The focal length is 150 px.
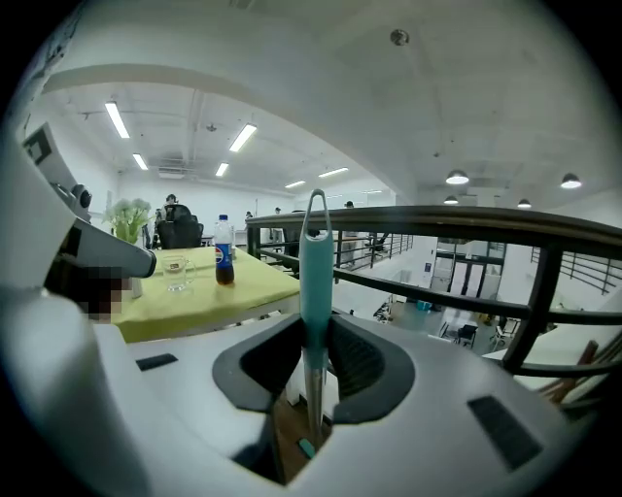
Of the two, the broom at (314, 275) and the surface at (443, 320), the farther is the surface at (443, 320).
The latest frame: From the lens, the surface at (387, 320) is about 435 cm away.
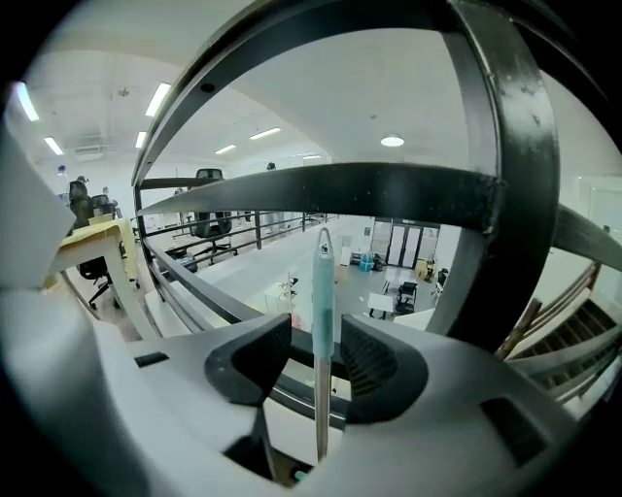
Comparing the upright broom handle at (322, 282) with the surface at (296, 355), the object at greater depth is the surface at (296, 355).
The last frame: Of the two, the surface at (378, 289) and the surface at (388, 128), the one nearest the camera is the surface at (388, 128).
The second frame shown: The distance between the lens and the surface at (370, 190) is 7 cm.
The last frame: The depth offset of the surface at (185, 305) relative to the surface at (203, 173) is -91 cm.
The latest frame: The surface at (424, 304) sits 381 cm from the camera.
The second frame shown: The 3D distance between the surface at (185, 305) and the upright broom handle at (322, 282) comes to 62 cm.
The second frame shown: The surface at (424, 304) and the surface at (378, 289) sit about 166 cm from each other.
